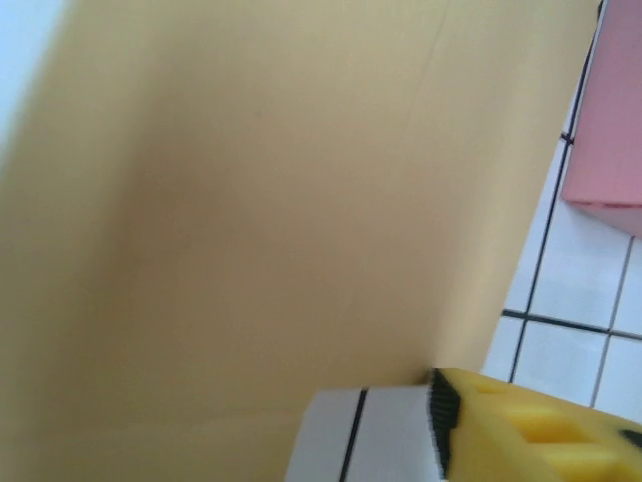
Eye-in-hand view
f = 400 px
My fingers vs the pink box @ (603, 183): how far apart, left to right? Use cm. It's 14.2 centimetres to the right.
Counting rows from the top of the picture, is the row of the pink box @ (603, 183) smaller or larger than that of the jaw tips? The row number is smaller for the pink box @ (603, 183).
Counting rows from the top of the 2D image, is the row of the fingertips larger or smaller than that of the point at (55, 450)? The row number is smaller for the fingertips.
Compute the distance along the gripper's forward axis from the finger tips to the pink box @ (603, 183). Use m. Estimated 0.126 metres.
